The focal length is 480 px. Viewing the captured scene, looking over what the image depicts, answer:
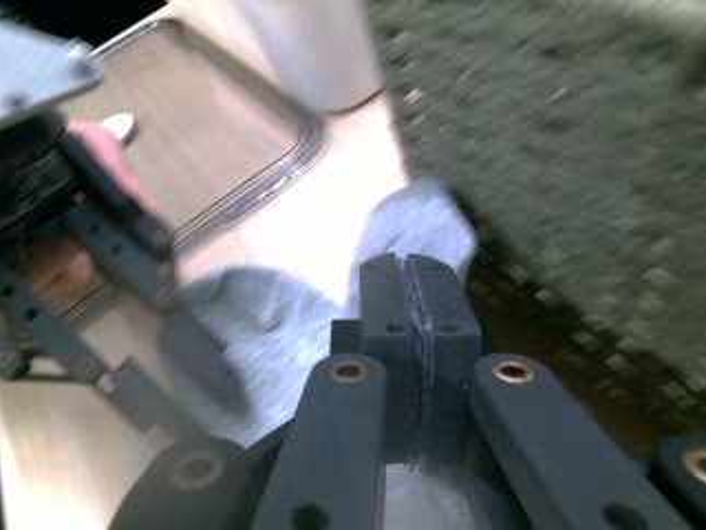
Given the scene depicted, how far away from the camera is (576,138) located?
0.324ft

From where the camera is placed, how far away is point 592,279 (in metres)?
0.12

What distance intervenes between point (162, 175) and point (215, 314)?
145mm

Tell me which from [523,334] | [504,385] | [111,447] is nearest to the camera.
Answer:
[504,385]

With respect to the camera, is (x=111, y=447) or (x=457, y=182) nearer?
(x=457, y=182)

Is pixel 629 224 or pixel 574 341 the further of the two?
pixel 574 341

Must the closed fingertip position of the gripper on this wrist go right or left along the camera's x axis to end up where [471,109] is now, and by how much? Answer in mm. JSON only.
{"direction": "right", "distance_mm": 20}

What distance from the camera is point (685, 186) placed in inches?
3.34

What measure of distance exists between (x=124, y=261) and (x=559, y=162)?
5.63 inches

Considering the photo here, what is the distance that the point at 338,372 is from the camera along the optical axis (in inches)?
2.75

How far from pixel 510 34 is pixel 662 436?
0.12 metres

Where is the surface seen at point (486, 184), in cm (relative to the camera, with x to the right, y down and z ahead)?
(3.9, -2.4, 14.0)

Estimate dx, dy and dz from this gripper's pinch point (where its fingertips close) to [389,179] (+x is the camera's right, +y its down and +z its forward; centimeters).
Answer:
(0.8, -5.0, 12.3)

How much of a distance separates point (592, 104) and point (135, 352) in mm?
206

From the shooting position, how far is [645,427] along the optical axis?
14.0cm

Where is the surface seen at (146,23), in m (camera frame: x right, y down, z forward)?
(-0.195, -0.228, 0.451)

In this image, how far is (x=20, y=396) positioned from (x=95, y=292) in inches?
2.24

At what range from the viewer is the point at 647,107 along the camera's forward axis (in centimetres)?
8.1

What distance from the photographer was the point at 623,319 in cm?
12.5

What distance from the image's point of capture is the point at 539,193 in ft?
0.40

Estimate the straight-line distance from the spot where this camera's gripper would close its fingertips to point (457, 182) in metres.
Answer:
0.06

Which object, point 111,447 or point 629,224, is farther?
point 111,447

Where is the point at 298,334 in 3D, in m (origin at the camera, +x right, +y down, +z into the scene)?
(-0.020, 0.026, 0.183)

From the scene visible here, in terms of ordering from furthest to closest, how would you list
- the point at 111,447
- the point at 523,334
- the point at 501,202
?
1. the point at 111,447
2. the point at 523,334
3. the point at 501,202

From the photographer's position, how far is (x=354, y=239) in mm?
219

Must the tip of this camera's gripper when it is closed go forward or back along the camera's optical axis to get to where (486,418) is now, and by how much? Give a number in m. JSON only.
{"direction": "back", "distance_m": 0.046}

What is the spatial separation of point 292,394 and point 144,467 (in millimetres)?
67
